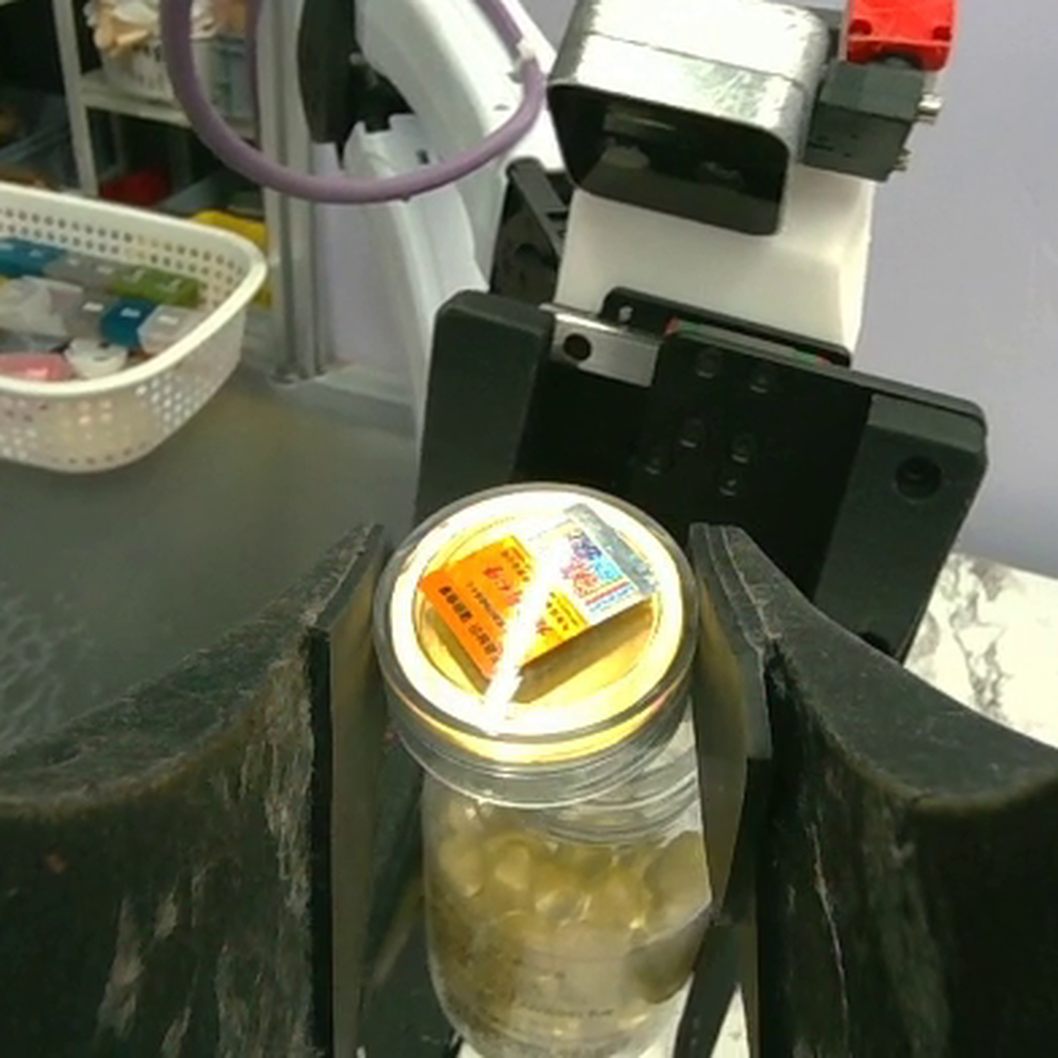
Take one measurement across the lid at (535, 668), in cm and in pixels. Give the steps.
True size ≈ 4.0 cm
Edge pixels: (535, 485), (535, 802)
Size in the image = 802 − 485 = 317 px
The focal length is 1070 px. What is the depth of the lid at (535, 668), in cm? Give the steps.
Depth = focal length × true size ÷ size in the image = 1070 × 4.0 ÷ 317 = 13.5 cm
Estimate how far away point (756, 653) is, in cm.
9.7
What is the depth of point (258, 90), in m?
0.703
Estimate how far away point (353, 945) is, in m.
0.111
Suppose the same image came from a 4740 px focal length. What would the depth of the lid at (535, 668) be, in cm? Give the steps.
Depth = focal length × true size ÷ size in the image = 4740 × 4.0 ÷ 317 = 59.8 cm
